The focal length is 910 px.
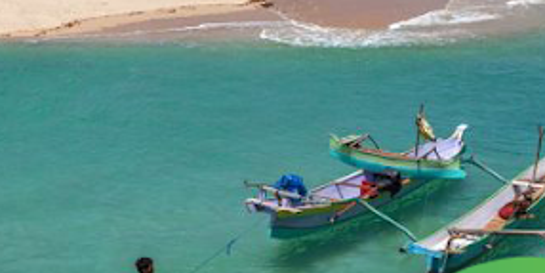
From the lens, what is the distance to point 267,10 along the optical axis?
104ft

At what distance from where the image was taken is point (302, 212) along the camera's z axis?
14586 millimetres

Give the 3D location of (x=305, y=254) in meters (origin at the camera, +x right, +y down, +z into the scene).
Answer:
(0.53, 1.92, 14.92)

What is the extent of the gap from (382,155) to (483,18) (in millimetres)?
15868

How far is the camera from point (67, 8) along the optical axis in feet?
103

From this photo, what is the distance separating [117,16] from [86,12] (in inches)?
47.1

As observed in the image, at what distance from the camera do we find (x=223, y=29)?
95.9ft

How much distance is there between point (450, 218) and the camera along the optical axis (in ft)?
54.4

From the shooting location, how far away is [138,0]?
3271 cm

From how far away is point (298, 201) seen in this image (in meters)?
15.0

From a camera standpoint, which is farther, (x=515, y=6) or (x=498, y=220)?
(x=515, y=6)

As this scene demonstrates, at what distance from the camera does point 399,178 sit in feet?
53.2

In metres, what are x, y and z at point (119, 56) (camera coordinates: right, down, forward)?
(-4.49, -2.34, 26.32)

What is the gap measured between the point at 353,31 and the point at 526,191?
14103 mm

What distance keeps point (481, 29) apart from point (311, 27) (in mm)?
5385

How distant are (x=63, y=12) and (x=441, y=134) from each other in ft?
52.2

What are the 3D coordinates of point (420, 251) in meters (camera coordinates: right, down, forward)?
(2.13, 1.65, 13.44)

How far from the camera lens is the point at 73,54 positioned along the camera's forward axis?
26.5 metres

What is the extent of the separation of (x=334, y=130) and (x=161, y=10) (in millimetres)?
12911
